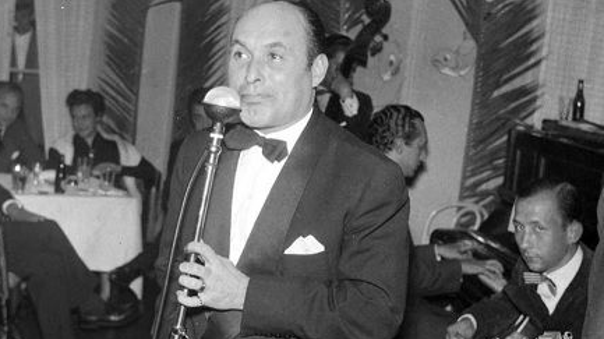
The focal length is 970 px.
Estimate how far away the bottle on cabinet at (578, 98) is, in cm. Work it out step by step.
Edge pixels: (581, 78), (577, 122)
True span ≈ 26.3 cm
Apparent span = √((581 − 577)² + (122 − 78)²) = 44 px
Distance from the camera = focal length × true span / apparent span = 970 × 26.3 / 44 = 579.8 cm
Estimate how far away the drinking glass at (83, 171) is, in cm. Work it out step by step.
Edge pixels: (83, 156), (83, 186)
True span ≈ 19.7 cm
Apparent span = 186 − 156 = 30 px
Distance from the camera = focal length × true span / apparent span = 970 × 19.7 / 30 = 637.0 cm
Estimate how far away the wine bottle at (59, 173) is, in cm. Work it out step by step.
Edge pixels: (59, 153), (57, 193)
True span ≈ 25.7 cm
Apparent span = √((59 − 57)² + (193 − 153)²) = 40 px
Distance from the camera = focal length × true span / apparent span = 970 × 25.7 / 40 = 623.2 cm
